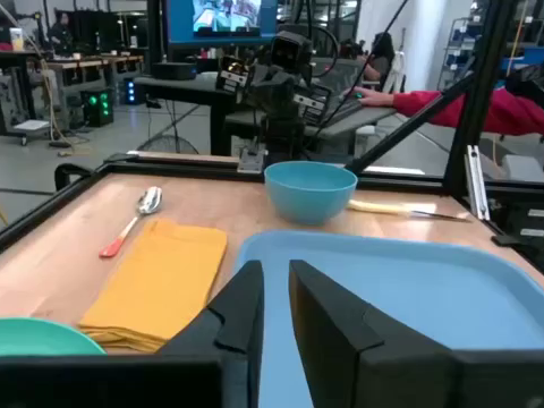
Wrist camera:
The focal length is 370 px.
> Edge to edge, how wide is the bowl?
About 134 mm.
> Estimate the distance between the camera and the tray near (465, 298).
About 442 mm.
